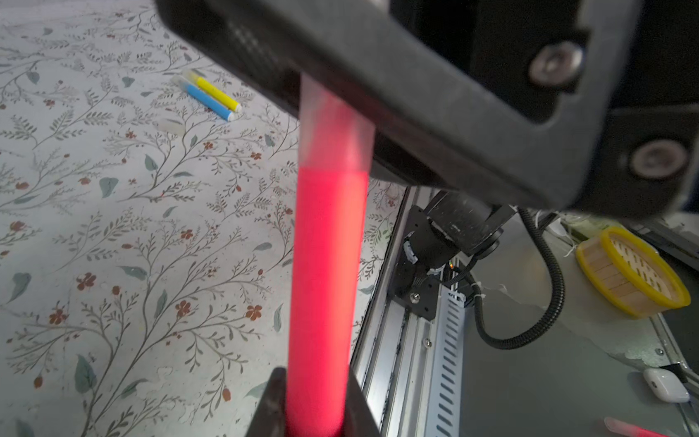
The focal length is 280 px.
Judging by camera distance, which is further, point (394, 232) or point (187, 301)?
point (394, 232)

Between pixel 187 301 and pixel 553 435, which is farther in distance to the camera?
pixel 553 435

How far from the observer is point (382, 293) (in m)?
0.394

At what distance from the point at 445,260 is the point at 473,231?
0.267 feet

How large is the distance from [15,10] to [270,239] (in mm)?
603

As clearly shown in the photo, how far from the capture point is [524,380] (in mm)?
410

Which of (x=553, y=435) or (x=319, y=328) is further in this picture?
(x=553, y=435)

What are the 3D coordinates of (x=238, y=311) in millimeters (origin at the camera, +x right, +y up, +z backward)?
(-125, -97, -294)

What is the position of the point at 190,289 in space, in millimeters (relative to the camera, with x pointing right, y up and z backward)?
(-176, -73, -284)

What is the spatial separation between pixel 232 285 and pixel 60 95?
1.234ft

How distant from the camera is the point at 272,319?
0.305 m

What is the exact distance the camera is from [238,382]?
10.08 inches

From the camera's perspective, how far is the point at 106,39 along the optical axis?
0.467 meters

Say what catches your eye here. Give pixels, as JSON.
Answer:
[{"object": "frosted clear cap", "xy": [333, 122]}]

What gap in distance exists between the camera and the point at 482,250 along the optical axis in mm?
367

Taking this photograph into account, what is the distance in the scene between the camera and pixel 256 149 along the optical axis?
45.7 centimetres

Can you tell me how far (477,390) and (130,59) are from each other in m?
0.736

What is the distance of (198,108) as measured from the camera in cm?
45.9
